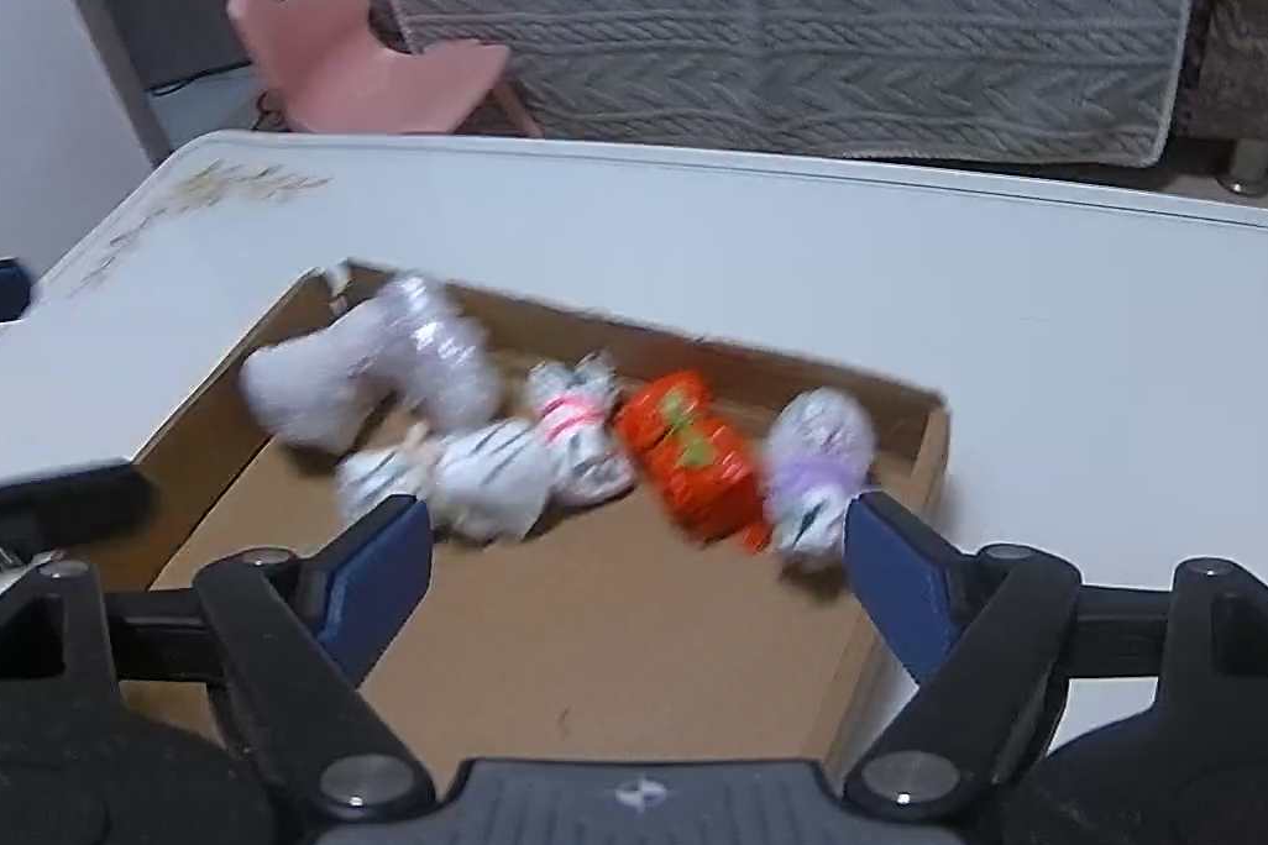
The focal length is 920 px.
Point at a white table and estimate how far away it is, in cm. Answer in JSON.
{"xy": [1078, 323], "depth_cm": 38.3}
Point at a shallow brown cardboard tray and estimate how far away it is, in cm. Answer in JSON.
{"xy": [686, 641], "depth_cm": 30.1}
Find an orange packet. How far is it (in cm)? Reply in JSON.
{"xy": [691, 455], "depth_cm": 32.4}
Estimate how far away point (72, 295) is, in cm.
57.8
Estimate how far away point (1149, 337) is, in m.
0.365
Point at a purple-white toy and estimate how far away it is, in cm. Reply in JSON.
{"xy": [818, 461], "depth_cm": 29.9}
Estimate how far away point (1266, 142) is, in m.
0.996
